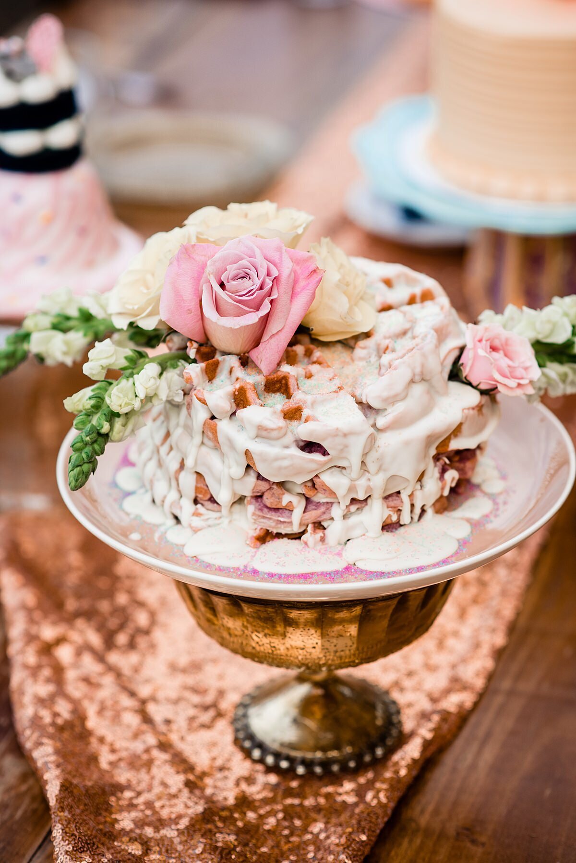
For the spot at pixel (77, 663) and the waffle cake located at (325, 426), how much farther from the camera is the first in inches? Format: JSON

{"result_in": 9.0}

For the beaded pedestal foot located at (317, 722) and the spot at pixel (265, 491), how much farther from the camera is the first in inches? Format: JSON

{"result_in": 5.5}

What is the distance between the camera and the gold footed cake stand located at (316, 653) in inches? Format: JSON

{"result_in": 31.7}

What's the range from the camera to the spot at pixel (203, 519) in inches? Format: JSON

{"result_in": 30.8}

